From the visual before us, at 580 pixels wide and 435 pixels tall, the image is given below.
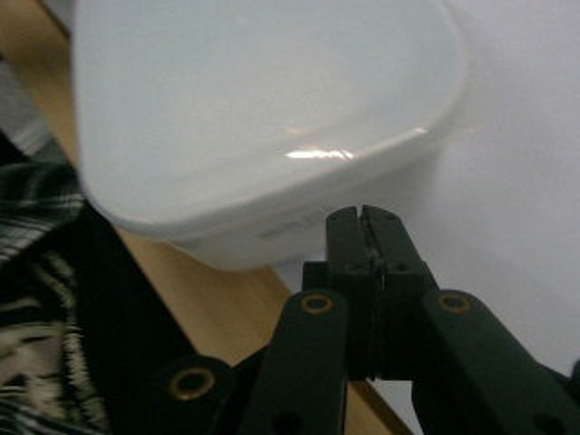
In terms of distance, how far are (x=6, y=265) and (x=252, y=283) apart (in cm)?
13.6

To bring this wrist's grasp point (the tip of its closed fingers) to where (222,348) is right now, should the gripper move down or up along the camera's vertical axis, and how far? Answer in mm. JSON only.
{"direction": "down", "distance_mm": 48}

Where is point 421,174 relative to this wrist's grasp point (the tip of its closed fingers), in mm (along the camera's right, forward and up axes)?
(36, 49, 24)

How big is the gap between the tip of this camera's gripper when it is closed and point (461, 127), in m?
0.088

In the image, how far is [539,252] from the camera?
138 millimetres

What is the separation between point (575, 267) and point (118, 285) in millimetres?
216

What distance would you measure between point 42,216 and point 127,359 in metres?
0.102

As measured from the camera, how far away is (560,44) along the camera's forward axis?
167 mm

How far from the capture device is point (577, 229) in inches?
5.41

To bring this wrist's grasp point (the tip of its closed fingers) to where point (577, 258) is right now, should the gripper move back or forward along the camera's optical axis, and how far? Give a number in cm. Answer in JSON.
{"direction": "forward", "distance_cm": 2.3}

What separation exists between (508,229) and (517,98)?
0.061 metres

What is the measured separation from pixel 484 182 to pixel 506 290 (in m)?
0.044

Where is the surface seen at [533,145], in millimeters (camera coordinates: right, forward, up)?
(100, 153, 29)

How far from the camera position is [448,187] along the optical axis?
0.155 m

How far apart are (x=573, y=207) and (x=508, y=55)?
3.05 inches

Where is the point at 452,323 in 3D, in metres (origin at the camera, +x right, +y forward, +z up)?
(0.027, 0.063, -0.017)

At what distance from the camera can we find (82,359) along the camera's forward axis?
21.0 cm

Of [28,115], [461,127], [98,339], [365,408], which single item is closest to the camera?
[365,408]

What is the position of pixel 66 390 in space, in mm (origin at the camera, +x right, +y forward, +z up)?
(-108, 200, -84)

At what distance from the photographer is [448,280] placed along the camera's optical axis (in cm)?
14.3

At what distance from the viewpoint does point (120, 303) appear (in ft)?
0.719

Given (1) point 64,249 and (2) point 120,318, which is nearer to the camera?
(2) point 120,318

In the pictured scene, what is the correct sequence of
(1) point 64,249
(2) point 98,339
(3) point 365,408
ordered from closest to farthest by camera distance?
(3) point 365,408 < (2) point 98,339 < (1) point 64,249

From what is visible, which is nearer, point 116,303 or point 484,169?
point 484,169

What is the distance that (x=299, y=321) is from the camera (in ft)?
0.219

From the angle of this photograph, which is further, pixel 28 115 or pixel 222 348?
pixel 28 115

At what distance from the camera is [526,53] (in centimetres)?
16.9
